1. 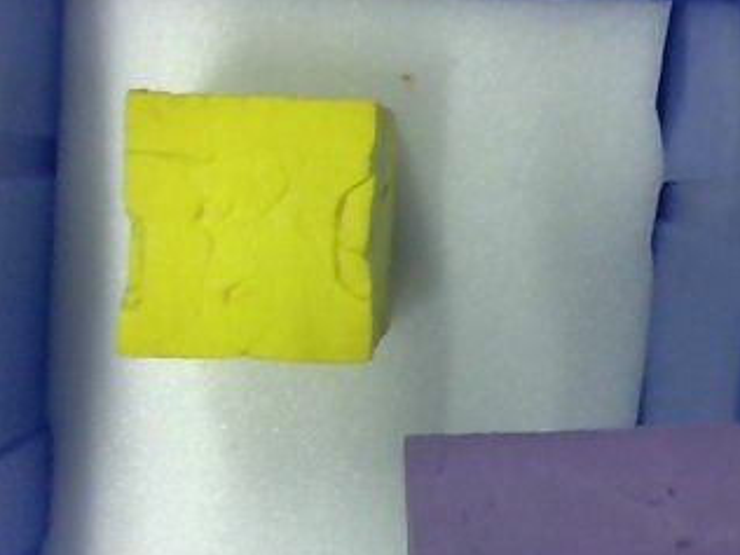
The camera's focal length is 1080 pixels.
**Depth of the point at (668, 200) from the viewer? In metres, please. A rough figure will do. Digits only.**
0.30

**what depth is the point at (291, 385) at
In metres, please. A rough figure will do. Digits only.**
0.32

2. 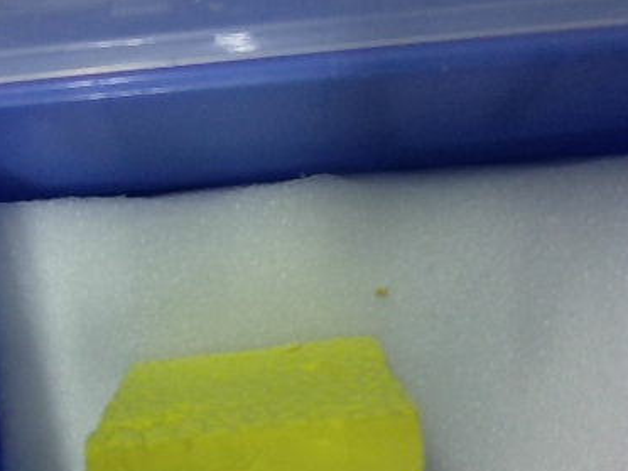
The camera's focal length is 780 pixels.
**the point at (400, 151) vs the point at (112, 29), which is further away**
point at (400, 151)

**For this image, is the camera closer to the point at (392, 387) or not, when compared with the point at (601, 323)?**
yes

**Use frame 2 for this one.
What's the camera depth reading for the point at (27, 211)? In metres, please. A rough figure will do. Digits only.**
0.18

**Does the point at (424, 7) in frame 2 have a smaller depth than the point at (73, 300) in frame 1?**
yes

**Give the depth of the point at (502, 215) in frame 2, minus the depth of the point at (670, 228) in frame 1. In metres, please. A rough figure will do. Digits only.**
-0.10

